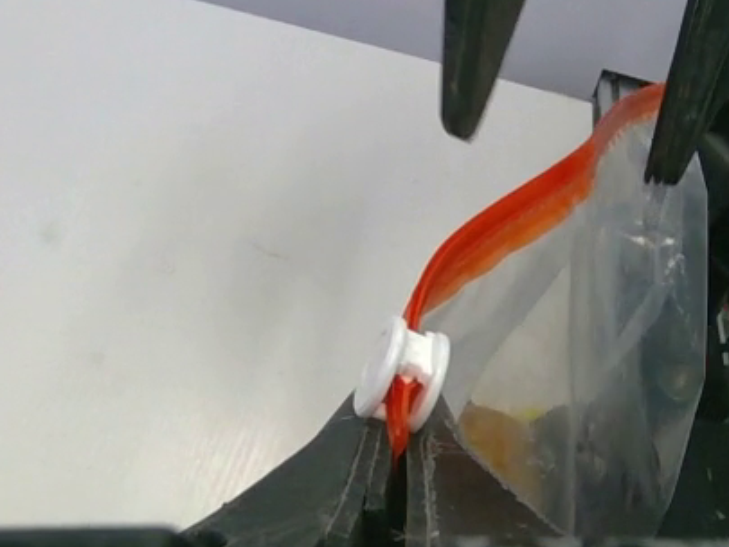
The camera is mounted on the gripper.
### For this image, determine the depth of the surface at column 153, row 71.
Approximately 0.65 m

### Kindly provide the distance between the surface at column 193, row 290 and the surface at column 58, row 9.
Approximately 0.35 m

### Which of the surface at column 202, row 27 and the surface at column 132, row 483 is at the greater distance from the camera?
The surface at column 202, row 27

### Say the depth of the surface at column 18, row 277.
Approximately 0.47 m

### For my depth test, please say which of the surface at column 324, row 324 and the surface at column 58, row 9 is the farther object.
The surface at column 58, row 9

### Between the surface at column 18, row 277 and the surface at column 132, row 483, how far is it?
Approximately 0.16 m

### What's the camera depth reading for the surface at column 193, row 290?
Approximately 0.49 m

